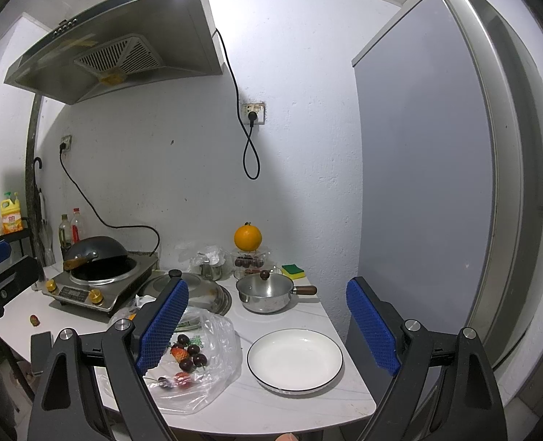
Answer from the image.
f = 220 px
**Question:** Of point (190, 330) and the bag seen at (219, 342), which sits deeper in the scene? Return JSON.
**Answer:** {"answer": "point (190, 330)"}

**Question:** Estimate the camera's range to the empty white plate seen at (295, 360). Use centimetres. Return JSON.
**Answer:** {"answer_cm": 39}

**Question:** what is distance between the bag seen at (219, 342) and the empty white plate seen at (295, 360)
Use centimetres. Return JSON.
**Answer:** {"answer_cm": 16}

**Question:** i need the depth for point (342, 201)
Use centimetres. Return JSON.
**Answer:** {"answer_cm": 90}

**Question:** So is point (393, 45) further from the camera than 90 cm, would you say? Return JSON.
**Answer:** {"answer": false}

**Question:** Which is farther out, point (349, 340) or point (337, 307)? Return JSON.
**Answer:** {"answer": "point (337, 307)"}

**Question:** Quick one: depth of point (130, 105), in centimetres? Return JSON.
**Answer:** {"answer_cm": 76}

